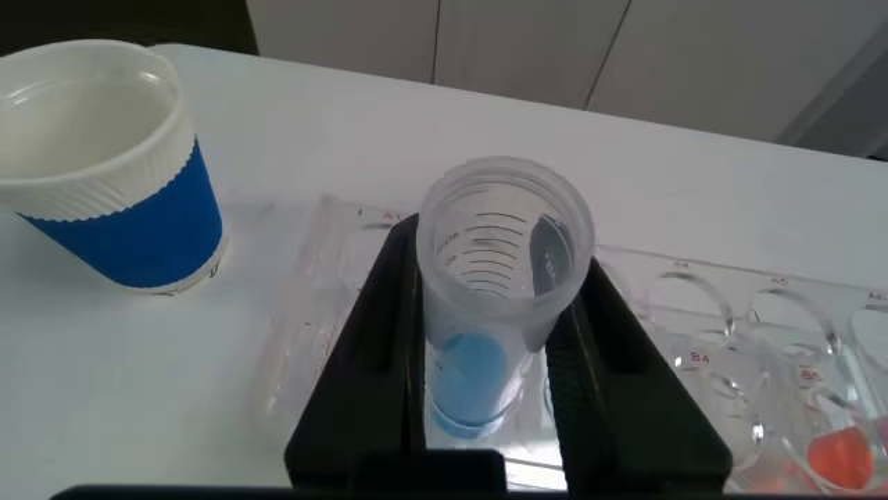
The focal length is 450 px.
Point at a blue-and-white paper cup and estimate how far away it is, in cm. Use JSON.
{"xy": [103, 168], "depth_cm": 14.2}
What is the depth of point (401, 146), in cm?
28.2
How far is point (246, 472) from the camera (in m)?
0.17
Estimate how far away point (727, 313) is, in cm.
22.6
